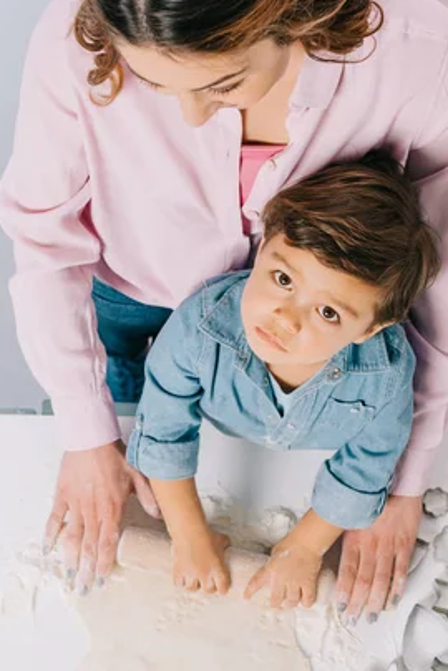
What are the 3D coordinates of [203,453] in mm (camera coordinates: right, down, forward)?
(-22, 124, 1057)

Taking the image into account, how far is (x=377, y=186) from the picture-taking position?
2.66 ft

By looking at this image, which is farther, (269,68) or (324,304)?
(324,304)

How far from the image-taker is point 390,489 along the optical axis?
3.35ft

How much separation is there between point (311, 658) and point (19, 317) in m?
0.44

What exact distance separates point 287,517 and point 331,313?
0.28 metres

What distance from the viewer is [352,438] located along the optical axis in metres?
0.98

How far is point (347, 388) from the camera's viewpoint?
0.93 m

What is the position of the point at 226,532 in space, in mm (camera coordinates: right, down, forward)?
(3, 203, 1033)

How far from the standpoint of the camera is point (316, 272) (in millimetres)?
824

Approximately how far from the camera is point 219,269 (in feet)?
3.15

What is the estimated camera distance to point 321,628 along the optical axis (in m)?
0.99

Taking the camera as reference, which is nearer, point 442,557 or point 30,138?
point 30,138

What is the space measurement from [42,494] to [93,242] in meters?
0.28

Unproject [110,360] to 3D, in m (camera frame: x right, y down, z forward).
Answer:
(-0.14, 0.03, 1.26)

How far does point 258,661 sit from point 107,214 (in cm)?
45

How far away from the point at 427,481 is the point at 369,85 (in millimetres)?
448

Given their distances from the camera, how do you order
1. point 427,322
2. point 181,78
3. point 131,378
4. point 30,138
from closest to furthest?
point 181,78 → point 30,138 → point 427,322 → point 131,378

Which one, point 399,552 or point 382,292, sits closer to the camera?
point 382,292

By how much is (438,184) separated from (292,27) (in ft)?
0.84

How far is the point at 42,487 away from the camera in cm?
104

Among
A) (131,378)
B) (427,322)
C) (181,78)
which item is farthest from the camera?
(131,378)

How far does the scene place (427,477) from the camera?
104cm
